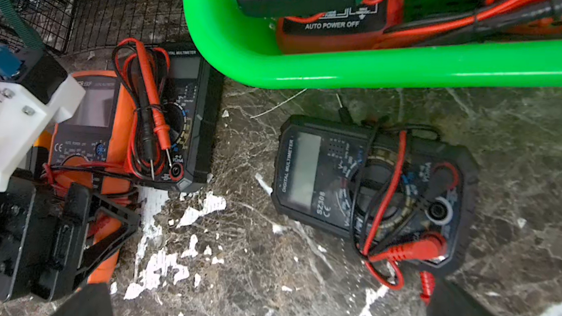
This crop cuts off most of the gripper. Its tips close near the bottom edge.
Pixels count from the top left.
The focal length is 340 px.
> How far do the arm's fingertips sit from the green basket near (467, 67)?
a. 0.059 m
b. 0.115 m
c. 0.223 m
b. 0.115 m
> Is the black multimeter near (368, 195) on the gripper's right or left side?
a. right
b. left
a. right
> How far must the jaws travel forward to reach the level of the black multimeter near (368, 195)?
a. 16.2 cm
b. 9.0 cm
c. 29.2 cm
b. 9.0 cm
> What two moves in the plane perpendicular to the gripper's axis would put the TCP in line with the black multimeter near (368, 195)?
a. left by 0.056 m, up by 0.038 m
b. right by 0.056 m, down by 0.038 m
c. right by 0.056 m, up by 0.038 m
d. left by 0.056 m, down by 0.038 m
b. right by 0.056 m, down by 0.038 m
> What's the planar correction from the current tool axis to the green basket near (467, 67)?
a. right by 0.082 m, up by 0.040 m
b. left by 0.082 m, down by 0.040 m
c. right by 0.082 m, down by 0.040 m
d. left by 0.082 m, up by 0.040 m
a. right by 0.082 m, up by 0.040 m
